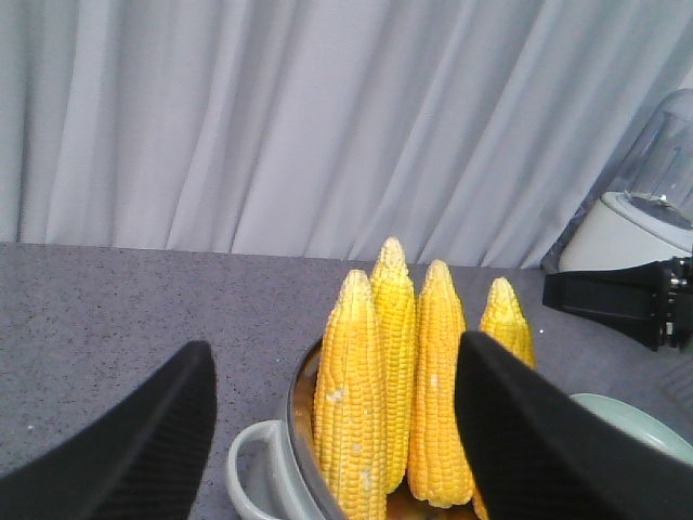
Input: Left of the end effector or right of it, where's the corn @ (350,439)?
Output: Right
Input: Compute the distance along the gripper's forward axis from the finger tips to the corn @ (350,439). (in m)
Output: 0.166 m
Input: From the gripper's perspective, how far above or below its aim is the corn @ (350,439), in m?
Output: Down: 0.168 m
